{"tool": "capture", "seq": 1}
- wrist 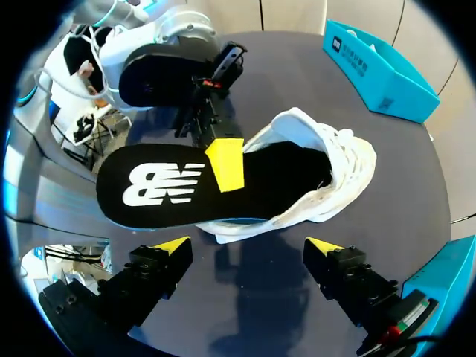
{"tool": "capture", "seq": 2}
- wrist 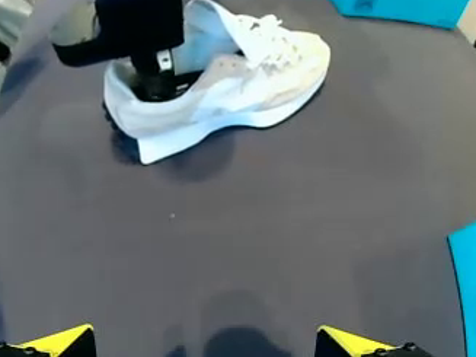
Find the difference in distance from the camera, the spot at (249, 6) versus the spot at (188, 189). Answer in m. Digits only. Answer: 0.146
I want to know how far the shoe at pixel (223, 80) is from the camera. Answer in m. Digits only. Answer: 0.306
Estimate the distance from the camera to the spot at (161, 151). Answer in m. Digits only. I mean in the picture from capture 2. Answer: 0.356
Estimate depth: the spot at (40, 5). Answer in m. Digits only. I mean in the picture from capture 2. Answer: 0.556
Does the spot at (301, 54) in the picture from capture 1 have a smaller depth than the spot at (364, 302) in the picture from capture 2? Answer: no
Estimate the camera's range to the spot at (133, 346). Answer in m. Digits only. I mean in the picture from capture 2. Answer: 0.272
